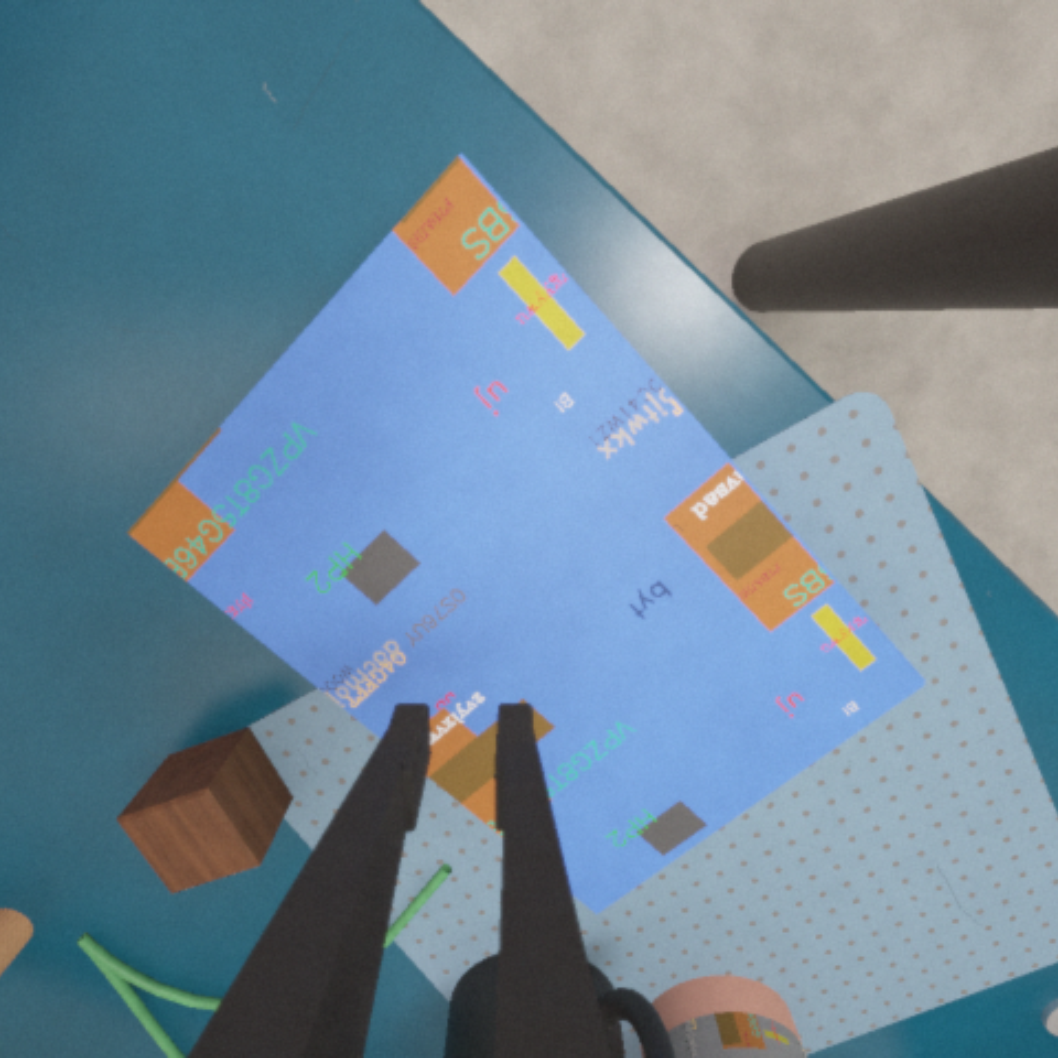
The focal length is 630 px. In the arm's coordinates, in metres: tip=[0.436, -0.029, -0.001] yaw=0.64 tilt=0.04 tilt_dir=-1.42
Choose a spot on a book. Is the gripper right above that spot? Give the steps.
Book: pixel (523, 549)
Where the gripper would land: (487, 586)
Gap right in the image ≈ 0.010 m
Gap up in the image ≈ 0.011 m
Image right, in the arm's axes = (cos(yaw), sin(yaw)) = (cos(0.64), sin(0.64)) = (0.802, 0.597)
Image up, in the arm's axes = (-sin(yaw), cos(yaw)) = (-0.597, 0.802)
Move = gap right * image right + gap up * image up = 0.010 * (0.802, 0.597) + 0.011 * (-0.597, 0.802) = (0.001, 0.015) m
Target = tip + move = (0.436, -0.029) + (0.001, 0.015) = (0.437, -0.014) m
Distance to move = sqrt(0.001^2 + 0.015^2) = 0.015 m
Lined up (within 0.02 m)? 0.015 < 0.02, so yes
